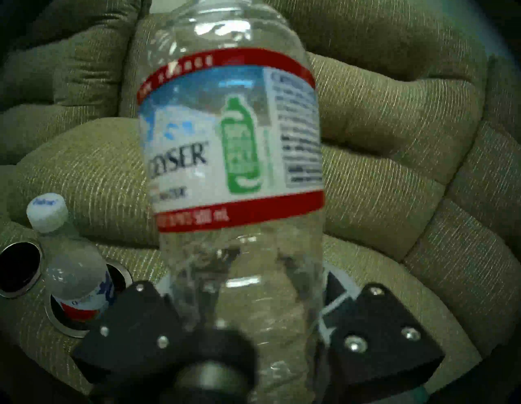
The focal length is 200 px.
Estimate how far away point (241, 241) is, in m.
0.061
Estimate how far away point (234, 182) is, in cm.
6.0
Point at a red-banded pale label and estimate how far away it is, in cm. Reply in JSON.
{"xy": [230, 126], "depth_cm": 6.0}
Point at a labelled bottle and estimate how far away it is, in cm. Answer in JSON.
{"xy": [76, 277], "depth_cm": 15.1}
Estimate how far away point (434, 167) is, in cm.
37.3
